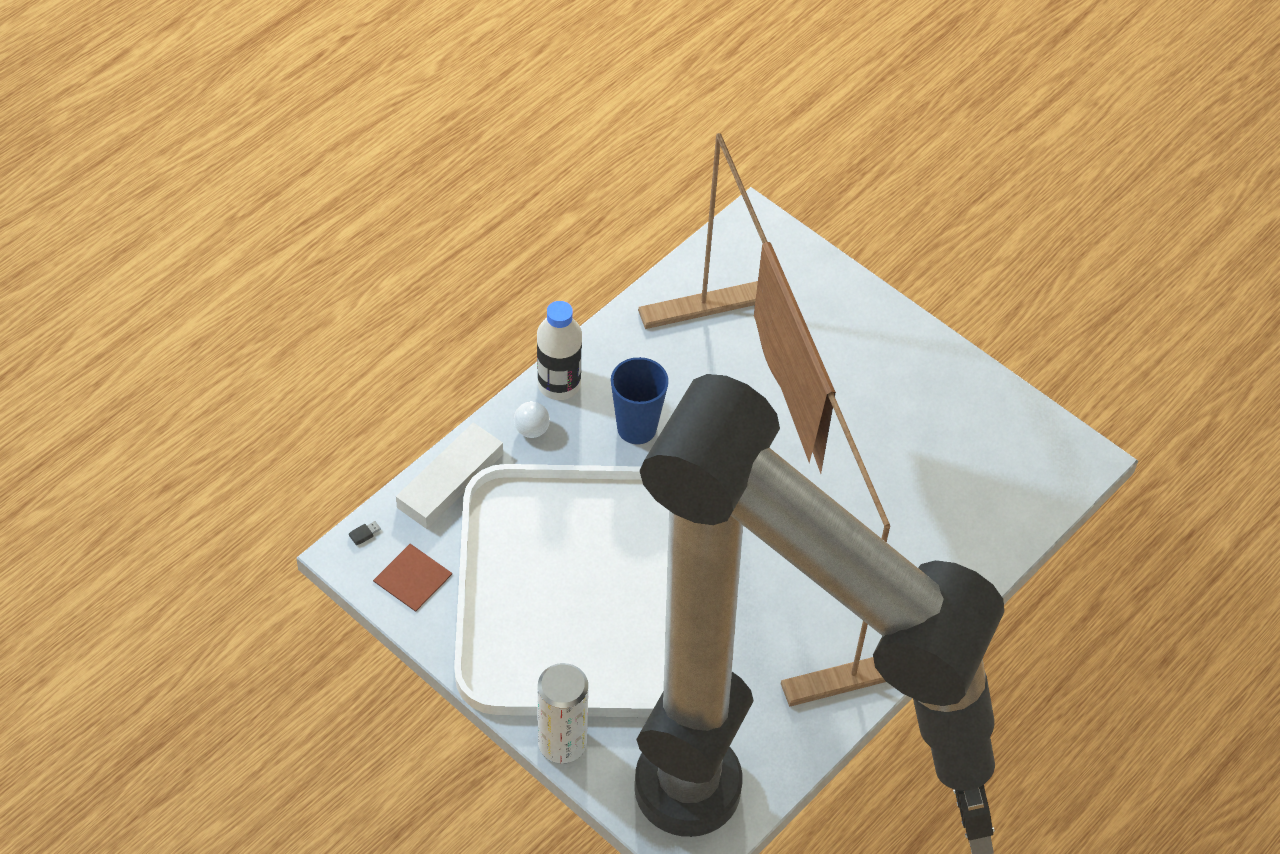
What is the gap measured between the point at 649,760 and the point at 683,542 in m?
0.402

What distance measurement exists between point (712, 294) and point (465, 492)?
0.424 metres

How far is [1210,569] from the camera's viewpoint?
3441 millimetres

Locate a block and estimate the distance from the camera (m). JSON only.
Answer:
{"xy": [448, 475], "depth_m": 2.625}

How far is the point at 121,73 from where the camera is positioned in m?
3.960

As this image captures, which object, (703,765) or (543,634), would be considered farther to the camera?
(543,634)

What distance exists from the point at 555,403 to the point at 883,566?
0.850 metres

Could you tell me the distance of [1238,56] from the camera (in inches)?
160.47

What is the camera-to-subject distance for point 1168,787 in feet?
10.583

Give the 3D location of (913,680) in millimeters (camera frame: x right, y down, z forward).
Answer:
(240, 223, 1986)

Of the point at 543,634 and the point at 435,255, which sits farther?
the point at 435,255

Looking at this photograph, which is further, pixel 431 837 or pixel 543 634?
pixel 431 837

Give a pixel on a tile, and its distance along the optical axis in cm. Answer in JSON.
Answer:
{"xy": [412, 577], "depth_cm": 256.9}

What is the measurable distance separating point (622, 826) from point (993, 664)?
3.535 feet

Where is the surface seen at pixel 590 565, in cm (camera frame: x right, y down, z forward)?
(-5.7, 15.8, 258.6)

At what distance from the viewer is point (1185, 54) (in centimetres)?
407.4

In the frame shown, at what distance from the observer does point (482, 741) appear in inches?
127.22

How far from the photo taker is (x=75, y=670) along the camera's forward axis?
10.746 feet

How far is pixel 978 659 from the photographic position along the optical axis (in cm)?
197.4
